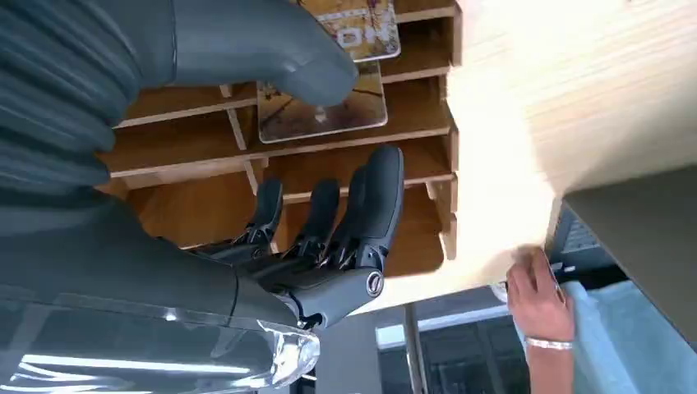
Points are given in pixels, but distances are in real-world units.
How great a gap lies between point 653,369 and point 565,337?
11.5 centimetres

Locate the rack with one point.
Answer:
(412, 155)

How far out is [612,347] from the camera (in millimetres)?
507

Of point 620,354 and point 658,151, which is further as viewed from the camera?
point 620,354

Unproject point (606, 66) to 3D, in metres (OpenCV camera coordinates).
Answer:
(0.192, -0.100, 0.263)

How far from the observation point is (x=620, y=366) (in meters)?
0.493

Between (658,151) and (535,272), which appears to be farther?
(535,272)

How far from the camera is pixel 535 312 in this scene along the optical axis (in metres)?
0.486

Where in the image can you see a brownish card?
(329, 116)

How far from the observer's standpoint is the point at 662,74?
27.2 centimetres

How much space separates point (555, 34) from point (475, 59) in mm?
53

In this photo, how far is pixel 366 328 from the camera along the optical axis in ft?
3.925

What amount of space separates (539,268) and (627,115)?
261 millimetres

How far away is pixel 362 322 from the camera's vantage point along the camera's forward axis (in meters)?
1.210

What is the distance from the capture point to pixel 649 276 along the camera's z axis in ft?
0.901

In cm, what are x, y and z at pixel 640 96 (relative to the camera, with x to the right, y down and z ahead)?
(23.9, -8.5, 28.9)

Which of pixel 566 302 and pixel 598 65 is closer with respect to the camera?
pixel 598 65

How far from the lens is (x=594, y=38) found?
0.243 meters

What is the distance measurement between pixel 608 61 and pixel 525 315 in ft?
1.177
